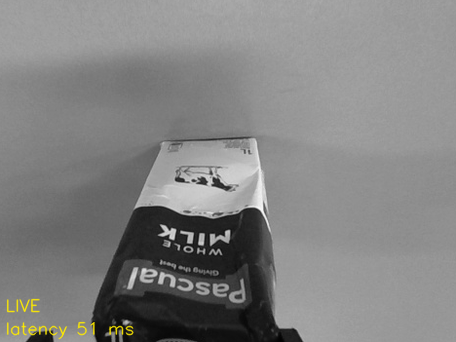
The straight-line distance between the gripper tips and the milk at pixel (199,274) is 3.8 cm.
